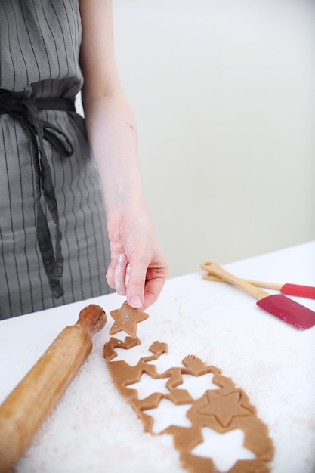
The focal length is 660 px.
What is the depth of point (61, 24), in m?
1.208
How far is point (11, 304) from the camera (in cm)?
123.6
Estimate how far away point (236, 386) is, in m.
0.964
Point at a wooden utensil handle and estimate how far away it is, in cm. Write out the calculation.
Location: (250, 281)
Edge pixels: (203, 276), (282, 286)
Apparent size = sqrt((282 - 203)**2 + (286 - 276)**2) = 80 px
True size ~ 15.1 cm
Distance from the camera = focal length * true size / apparent size = 660 * 15.1 / 80 = 124.6 cm
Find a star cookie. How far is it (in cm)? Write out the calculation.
Location: (127, 319)
Edge pixels: (109, 330), (145, 313)
Apparent size = sqrt((145 - 109)**2 + (330 - 313)**2) = 40 px
True size ~ 6.4 cm
Distance from the camera = focal length * true size / apparent size = 660 * 6.4 / 40 = 105.6 cm
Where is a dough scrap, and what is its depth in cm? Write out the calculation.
Location: (201, 410)
Edge pixels: (110, 339), (269, 468)
Apparent size = sqrt((269 - 110)**2 + (468 - 339)**2) = 205 px
True size ~ 28.5 cm
Distance from the camera = focal length * true size / apparent size = 660 * 28.5 / 205 = 91.8 cm
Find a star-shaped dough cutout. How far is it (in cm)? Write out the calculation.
Location: (223, 406)
Edge pixels: (200, 407), (250, 412)
Apparent size = sqrt((250 - 200)**2 + (412 - 407)**2) = 50 px
True size ~ 7.0 cm
Distance from the camera = focal length * true size / apparent size = 660 * 7.0 / 50 = 92.4 cm
